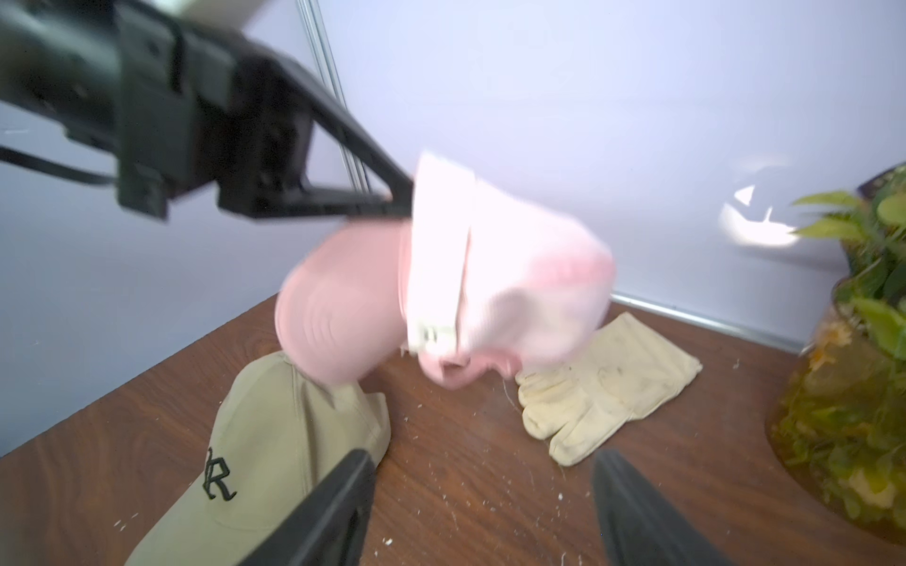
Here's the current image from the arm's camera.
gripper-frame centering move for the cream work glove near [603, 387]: 17.5cm right / 21.2cm down
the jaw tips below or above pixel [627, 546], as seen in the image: above
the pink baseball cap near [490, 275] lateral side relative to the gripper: right
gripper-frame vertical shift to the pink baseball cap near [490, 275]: 1.8cm up
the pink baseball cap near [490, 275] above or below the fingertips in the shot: above
